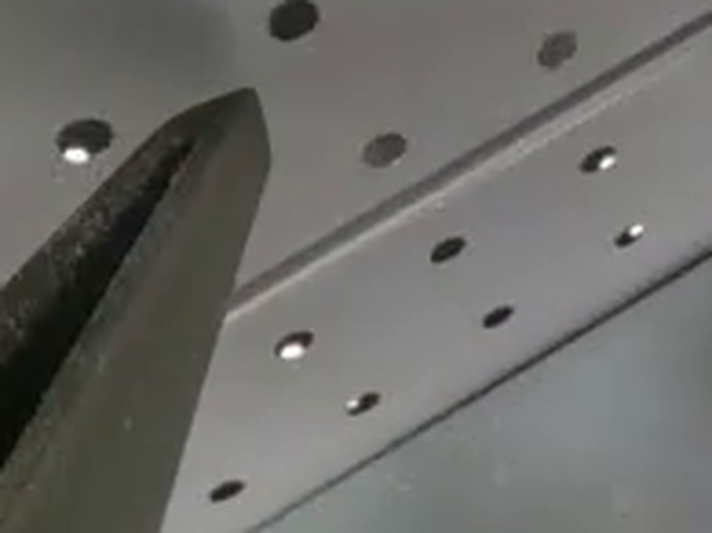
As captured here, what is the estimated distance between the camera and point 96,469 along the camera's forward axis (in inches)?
3.90

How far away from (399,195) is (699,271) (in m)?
0.069

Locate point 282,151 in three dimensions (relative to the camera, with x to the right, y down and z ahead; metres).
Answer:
(-0.008, -0.014, 0.149)

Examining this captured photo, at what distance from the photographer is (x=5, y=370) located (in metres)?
0.099

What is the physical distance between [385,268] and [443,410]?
0.044 meters

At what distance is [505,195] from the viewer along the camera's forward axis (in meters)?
0.171

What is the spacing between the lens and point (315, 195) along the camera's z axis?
0.513 ft

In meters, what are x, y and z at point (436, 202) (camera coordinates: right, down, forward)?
(0.012, -0.009, 0.166)

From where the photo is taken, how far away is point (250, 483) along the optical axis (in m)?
0.200

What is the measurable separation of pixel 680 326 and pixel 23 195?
110 millimetres

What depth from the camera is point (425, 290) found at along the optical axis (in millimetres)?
181

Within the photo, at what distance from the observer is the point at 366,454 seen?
208 millimetres

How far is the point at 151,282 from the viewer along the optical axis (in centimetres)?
10.9

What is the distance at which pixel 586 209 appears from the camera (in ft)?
0.593

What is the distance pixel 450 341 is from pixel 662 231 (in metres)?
0.039

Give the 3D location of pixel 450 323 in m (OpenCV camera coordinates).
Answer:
(0.016, 0.009, 0.189)

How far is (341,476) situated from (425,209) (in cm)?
6.3

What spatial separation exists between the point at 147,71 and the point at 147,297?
0.110 feet
